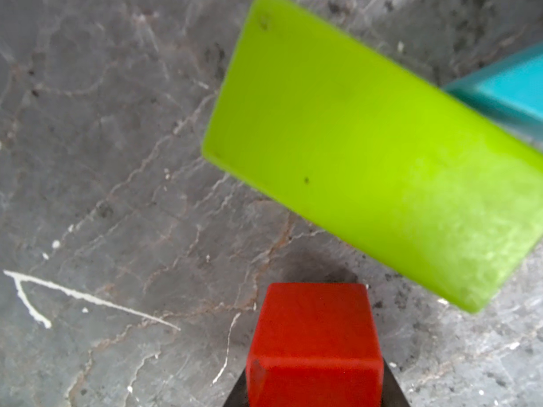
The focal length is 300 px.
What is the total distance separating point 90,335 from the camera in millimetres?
124

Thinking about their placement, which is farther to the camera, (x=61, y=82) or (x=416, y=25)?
(x=61, y=82)

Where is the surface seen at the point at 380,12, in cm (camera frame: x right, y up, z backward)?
(2.6, 4.2, -6.8)

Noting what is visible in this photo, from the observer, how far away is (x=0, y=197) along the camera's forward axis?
0.12m

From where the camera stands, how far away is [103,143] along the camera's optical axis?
3.91 inches

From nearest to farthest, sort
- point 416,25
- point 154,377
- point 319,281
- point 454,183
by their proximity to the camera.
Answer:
point 454,183
point 416,25
point 319,281
point 154,377

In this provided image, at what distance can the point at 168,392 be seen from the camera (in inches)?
4.81

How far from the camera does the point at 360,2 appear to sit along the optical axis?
0.226 ft

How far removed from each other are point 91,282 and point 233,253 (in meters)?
0.06

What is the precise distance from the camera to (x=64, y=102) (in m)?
0.10

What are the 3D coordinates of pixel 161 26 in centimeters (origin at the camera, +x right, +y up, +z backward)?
(-2.8, 4.4, -8.4)

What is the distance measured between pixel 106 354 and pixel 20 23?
107 mm

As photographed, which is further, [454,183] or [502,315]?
[502,315]

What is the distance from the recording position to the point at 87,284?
11.7cm

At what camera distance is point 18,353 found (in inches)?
5.44

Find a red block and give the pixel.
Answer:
[315, 321]

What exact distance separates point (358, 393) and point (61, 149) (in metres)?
0.11

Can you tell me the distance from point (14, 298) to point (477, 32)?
17.4 centimetres
